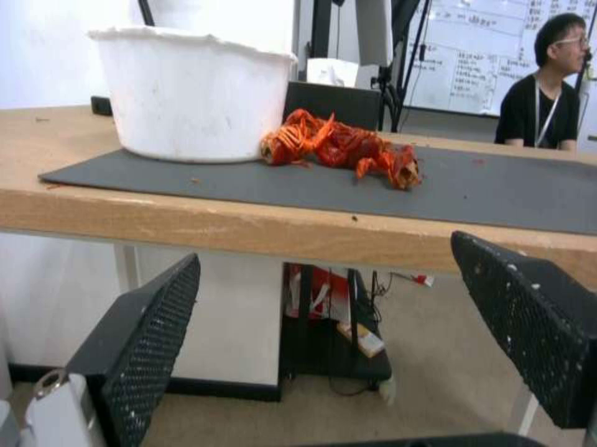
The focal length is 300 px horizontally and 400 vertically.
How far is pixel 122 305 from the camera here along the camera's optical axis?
0.294 ft

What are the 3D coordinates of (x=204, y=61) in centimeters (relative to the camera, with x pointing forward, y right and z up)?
(27.6, -8.4, 11.6)

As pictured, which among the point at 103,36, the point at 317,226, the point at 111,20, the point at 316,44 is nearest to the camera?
the point at 317,226

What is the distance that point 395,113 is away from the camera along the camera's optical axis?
2099 millimetres

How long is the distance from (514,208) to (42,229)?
15.60 inches

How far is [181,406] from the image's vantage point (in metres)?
1.078

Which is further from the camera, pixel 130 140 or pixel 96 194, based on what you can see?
pixel 130 140

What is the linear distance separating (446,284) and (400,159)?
1856mm

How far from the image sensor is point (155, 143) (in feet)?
1.012

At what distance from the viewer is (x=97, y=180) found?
246mm

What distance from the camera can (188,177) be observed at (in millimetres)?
276

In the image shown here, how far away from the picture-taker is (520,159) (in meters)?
0.533

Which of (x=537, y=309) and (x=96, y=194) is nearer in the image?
(x=537, y=309)

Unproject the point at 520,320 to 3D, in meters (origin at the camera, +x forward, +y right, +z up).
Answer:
(0.082, 0.062, -0.019)

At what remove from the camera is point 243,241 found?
0.739 feet

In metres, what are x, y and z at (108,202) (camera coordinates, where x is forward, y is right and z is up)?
(0.224, -0.139, 0.016)

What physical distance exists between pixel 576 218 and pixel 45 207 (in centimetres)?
43.3

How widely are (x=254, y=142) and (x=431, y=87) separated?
262.2 centimetres

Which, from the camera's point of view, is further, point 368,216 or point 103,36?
point 103,36

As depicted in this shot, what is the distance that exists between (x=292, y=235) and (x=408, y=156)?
144 mm

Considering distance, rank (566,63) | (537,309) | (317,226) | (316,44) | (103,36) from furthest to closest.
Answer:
(566,63)
(316,44)
(103,36)
(317,226)
(537,309)

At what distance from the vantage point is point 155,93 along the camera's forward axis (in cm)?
28.9

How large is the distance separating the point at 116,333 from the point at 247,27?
79.6cm
